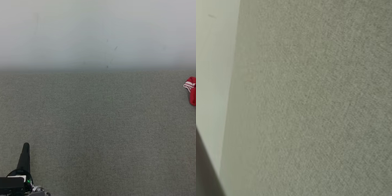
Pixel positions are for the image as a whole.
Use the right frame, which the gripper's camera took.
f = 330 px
### Please tell me the depth of the spot at pixel 368,50 as seen from the camera. Measure in inches. Tell me briefly.
Estimated at 8.3 inches.

### Let me know the depth of the spot at pixel 358,104. Measure in inches. Tell me briefly.
Around 8.7 inches.

### Which of the spot at pixel 205,108 and the spot at pixel 298,41 is at the greater distance from the camera? Answer in a sentence.
The spot at pixel 205,108 is deeper.

